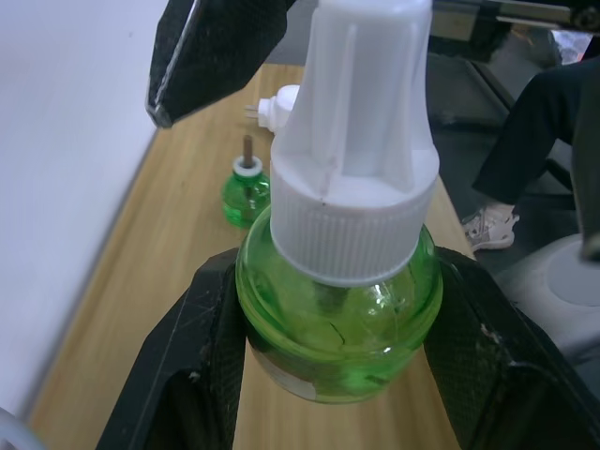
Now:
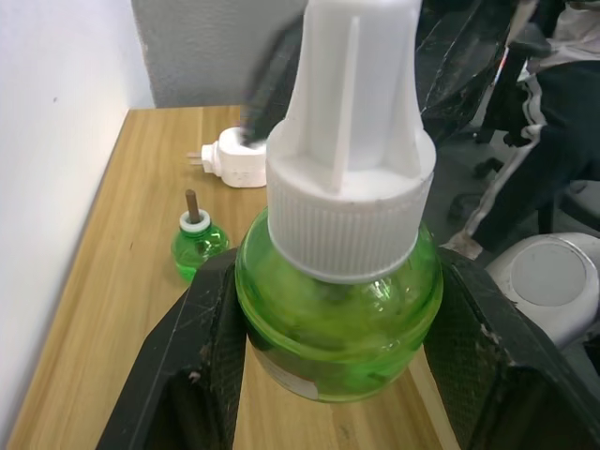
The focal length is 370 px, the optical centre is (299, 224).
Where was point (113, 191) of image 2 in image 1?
[171, 132]
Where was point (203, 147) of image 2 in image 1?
[261, 100]
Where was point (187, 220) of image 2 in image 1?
[241, 164]
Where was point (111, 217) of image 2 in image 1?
[167, 155]
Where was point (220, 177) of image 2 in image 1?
[273, 132]
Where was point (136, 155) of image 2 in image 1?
hidden
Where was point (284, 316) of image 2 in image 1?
moved
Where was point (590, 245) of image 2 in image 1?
out of view
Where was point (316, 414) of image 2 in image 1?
hidden
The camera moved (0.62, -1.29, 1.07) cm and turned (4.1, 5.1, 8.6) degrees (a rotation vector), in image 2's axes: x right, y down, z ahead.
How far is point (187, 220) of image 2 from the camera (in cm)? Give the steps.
Match in image 1: (241, 164)
Lens distortion: small
Without the rotation = (241, 164) rotated by (-4.1, -5.1, -8.6) degrees = (201, 202)
Shift in y = 202 - 220 = -18 px
Pixels from centre = 202 - 224 = -22 px
Depth = (focal length · move down - pixels from centre · move ahead) / shift = (370 · (-1.29) - (-22) · 1.07) / (-18) = (-477.3 - (-23.54)) / (-18) = -453.76 / (-18) = 25.2 cm
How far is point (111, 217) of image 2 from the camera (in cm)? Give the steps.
Match in image 1: (167, 155)
Lens distortion: small
Without the rotation = (167, 155) rotated by (-4.1, -5.1, -8.6) degrees = (123, 203)
Shift in y = 203 - 217 = -14 px
Pixels from centre = 203 - 224 = -21 px
Depth = (focal length · move down - pixels from centre · move ahead) / shift = (370 · (-1.29) - (-21) · 1.07) / (-14) = (-477.3 - (-22.47)) / (-14) = -454.83 / (-14) = 32.5 cm
